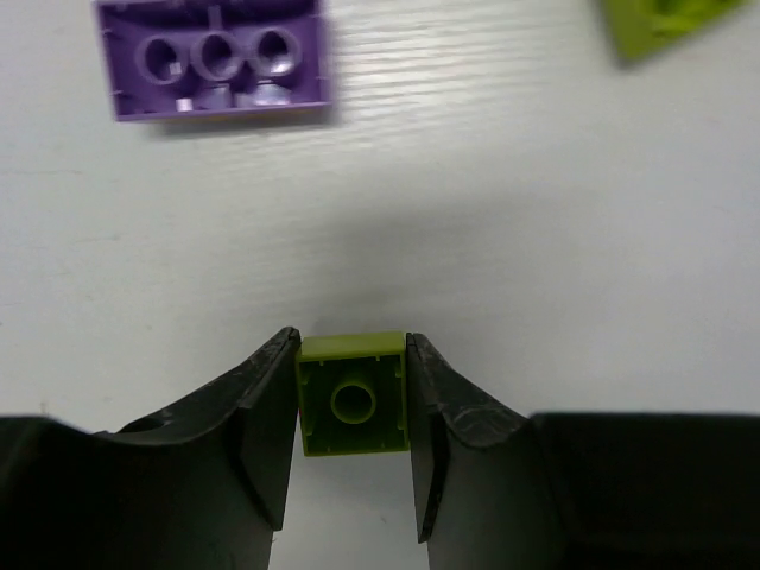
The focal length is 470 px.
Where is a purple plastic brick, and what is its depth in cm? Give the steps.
Pixel: (183, 58)
Opposite edges: (105, 61), (325, 48)
Apparent span = √((325 - 105)² + (61 - 48)²) = 220 px
Real span ≈ 6.0 cm
Depth = focal length × real span / apparent span = 470 × 6.0 / 220 = 12.8 cm
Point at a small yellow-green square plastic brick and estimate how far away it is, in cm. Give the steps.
Pixel: (349, 374)
Opposite edges: (349, 335), (356, 452)
Apparent span = √((356 - 349)² + (452 - 335)²) = 117 px
Real span ≈ 3.4 cm
Depth = focal length × real span / apparent span = 470 × 3.4 / 117 = 13.7 cm
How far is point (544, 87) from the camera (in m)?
0.149
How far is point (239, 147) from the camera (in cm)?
15.5
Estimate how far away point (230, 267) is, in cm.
16.5
